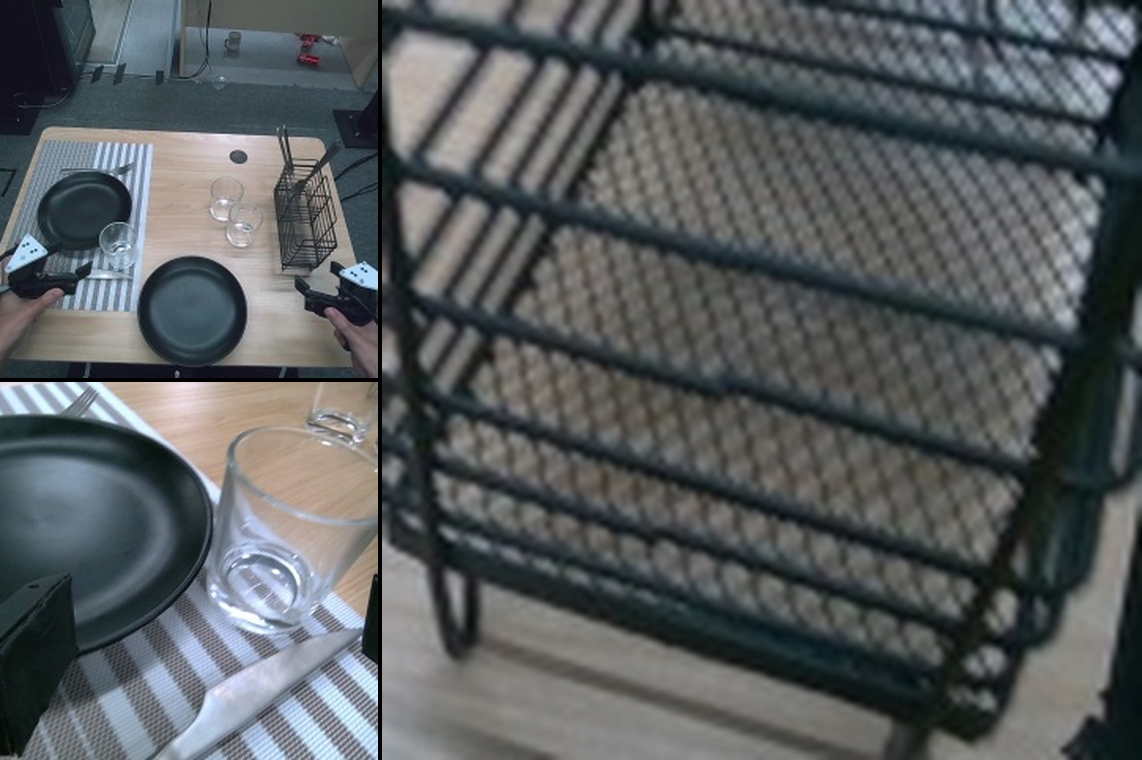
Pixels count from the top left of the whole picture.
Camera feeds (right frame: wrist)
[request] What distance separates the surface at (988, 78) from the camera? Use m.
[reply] The surface at (988, 78) has a depth from the camera of 0.292 m.
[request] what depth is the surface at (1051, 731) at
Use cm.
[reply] The z-distance from the camera to the surface at (1051, 731) is 20.1 cm.
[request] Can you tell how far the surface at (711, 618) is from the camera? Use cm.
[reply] The camera is separated from the surface at (711, 618) by 16.9 cm.
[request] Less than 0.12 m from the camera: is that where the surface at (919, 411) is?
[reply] nope
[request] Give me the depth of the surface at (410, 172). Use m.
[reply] The distance from the camera to the surface at (410, 172) is 0.125 m.
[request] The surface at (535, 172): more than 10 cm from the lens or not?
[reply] yep
